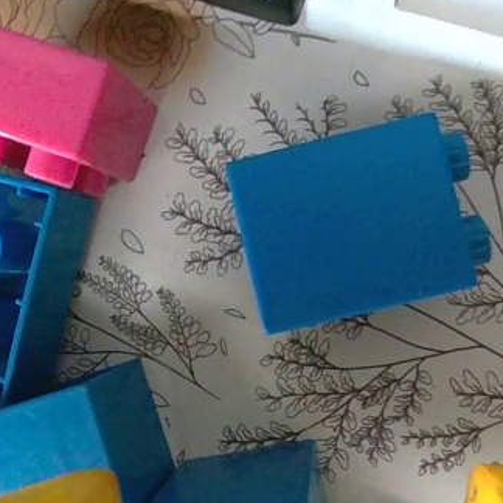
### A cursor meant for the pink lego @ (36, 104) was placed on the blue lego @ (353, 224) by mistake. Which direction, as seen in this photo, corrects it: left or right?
left

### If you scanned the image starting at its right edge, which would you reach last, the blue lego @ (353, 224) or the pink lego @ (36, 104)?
the pink lego

